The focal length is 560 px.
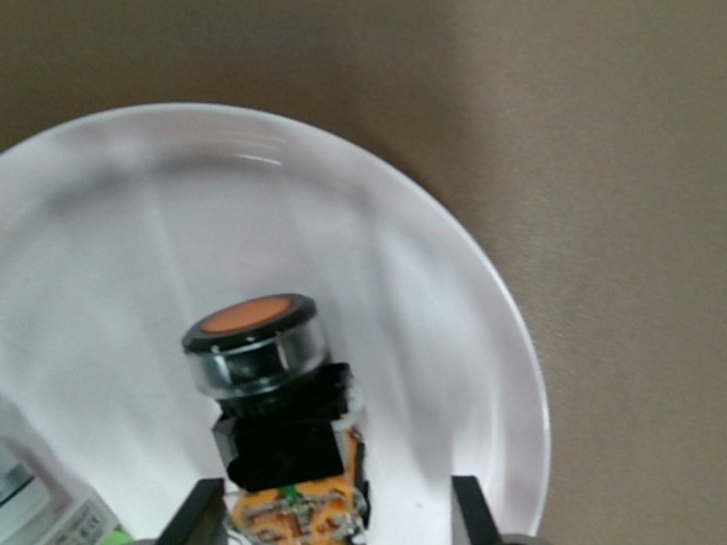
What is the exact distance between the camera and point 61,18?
0.501ft

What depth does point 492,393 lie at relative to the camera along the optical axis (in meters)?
0.158

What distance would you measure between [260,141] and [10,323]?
9.2cm

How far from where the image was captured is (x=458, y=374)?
160 millimetres

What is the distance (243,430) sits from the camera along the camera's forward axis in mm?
138

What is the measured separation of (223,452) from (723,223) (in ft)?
0.490

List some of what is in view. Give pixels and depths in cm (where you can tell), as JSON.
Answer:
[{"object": "clear round plate", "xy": [487, 323]}, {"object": "tiny black orange-capped switch", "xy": [272, 419], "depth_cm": 13.8}]

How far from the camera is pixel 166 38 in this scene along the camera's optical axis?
0.500ft

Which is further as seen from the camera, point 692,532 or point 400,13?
point 692,532

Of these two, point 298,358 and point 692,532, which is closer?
point 298,358

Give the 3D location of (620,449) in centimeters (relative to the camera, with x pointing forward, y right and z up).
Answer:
(16.8, 7.8, -5.4)

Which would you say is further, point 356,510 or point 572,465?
point 572,465

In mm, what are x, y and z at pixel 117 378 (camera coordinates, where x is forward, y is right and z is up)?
(167, -73, -32)

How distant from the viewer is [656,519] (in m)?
0.171

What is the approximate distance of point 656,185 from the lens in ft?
0.503

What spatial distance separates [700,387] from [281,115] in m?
0.145

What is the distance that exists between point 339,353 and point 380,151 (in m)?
0.058

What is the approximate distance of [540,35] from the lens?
0.485 feet
